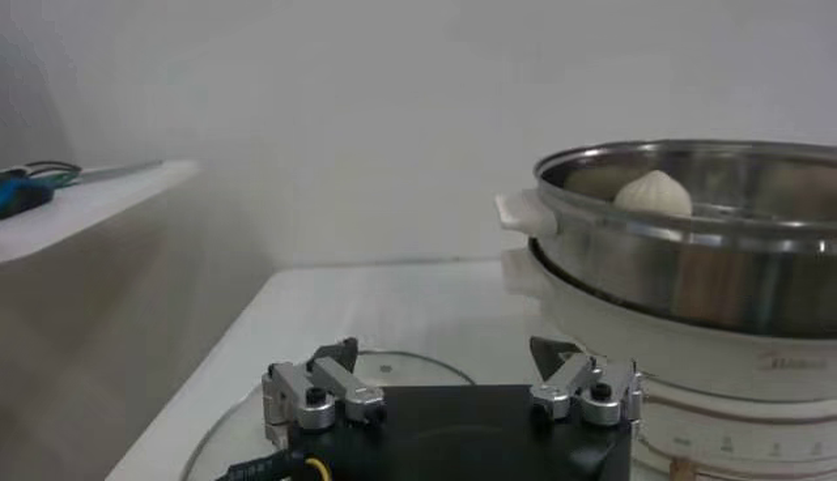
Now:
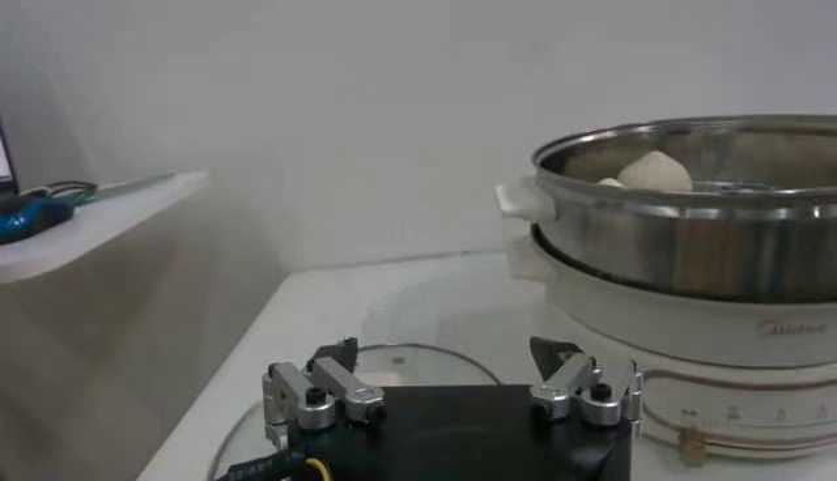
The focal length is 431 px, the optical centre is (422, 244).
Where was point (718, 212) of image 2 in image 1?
[722, 239]
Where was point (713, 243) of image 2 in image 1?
[720, 271]
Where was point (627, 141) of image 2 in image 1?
[629, 159]
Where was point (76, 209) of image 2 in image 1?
[56, 192]
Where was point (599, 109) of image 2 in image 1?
[601, 123]
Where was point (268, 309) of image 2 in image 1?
[253, 306]
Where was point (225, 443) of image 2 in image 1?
[202, 444]
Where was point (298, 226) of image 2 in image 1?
[289, 223]
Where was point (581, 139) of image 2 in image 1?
[584, 153]
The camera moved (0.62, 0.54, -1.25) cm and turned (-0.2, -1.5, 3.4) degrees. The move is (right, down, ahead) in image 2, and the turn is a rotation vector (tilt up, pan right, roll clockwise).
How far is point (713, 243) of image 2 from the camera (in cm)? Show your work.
In image 1: (720, 271)
Lens distortion: small
Corrected for the turn = (720, 271) rotated by (0.2, 1.5, -3.4) degrees = (738, 252)
Shift in x = 738 − 713 = 25 px
Pixels from centre = 738 − 422 = 316 px
Depth = (focal length × move right − pixels from centre × move ahead) / shift = (431 × 0.62 − 316 × (-1.25)) / 25 = (267.22 − (-395)) / 25 = 662.22 / 25 = 26.5 cm
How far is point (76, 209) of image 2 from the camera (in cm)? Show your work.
In image 1: (56, 192)
Lens distortion: small
Corrected for the turn = (56, 192) rotated by (0.2, 1.5, -3.4) degrees = (72, 213)
Shift in x = 72 − 76 = -4 px, too small to triangulate
Depth by eye ≈ 50.5 cm
